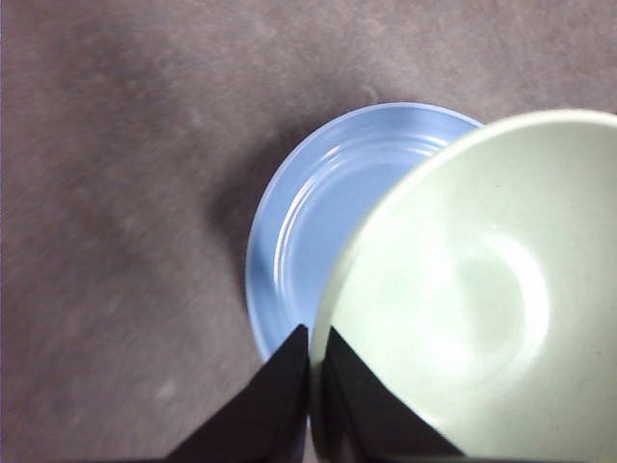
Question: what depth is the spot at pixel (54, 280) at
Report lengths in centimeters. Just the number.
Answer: 22.8

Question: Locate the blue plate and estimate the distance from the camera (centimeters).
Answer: (318, 206), 26.1 cm

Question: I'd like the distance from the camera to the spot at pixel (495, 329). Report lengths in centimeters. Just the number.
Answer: 16.0

